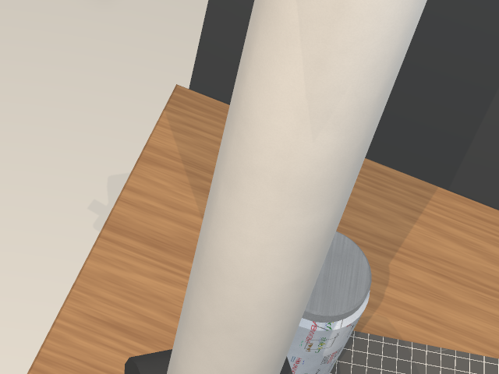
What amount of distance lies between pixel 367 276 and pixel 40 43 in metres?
1.303

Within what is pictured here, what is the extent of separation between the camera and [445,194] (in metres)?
1.168

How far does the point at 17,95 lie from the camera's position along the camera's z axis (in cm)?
202.9

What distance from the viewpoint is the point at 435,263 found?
3.673ft

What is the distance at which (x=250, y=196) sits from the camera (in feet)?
1.833

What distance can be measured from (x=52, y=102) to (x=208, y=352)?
4.635ft

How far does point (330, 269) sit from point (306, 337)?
0.056 m

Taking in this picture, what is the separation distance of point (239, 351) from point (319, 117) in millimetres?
205

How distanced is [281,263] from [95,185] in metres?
1.389

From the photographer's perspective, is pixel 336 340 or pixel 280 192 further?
pixel 336 340

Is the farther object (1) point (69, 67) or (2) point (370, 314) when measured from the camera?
(1) point (69, 67)

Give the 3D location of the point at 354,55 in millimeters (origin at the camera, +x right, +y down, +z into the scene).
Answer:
(42, -52, 473)

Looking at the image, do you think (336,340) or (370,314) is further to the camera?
(370,314)

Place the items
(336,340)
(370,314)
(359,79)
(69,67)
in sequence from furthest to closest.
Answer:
1. (69,67)
2. (370,314)
3. (336,340)
4. (359,79)

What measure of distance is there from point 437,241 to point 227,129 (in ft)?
2.009

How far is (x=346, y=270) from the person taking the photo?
92.6 centimetres

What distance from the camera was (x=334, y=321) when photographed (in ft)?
2.994

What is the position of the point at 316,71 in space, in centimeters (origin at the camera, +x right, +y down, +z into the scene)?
(2.7, -4.7, 48.1)

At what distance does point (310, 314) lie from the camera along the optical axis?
90.2cm

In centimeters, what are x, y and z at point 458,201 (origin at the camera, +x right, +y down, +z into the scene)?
(20.4, 1.4, 116.6)

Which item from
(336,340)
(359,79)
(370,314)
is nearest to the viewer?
(359,79)

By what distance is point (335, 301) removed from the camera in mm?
908

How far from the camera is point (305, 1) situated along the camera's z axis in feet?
1.502
